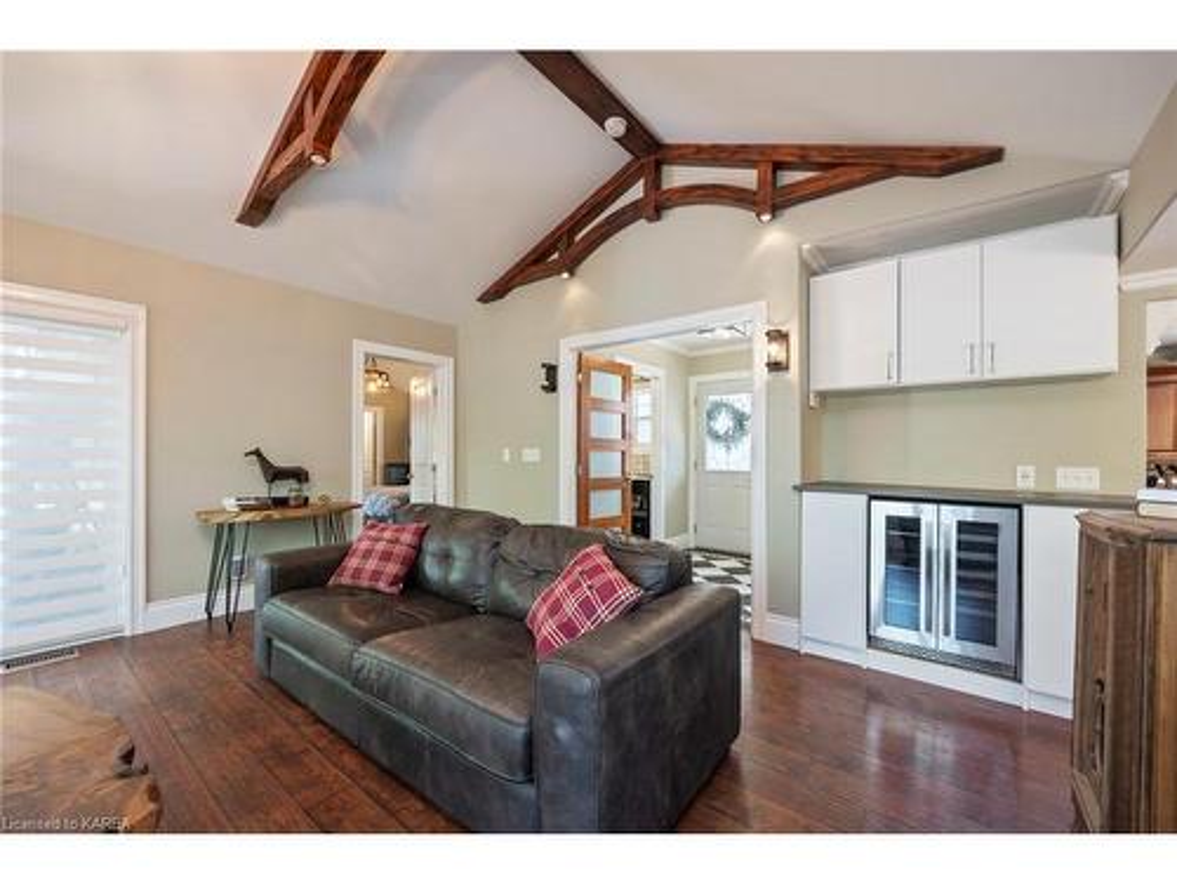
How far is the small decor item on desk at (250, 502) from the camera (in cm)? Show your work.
Opposite edges: (222, 503), (271, 502)
Physical span ≈ 34.5 cm
Span in pixels = √((271 − 222)² + (503 − 502)²) = 49 px
Focal length ≈ 520 px
Depth = focal length × physical span / span in pixels = 520 × 34.5 / 49 = 366.1 cm
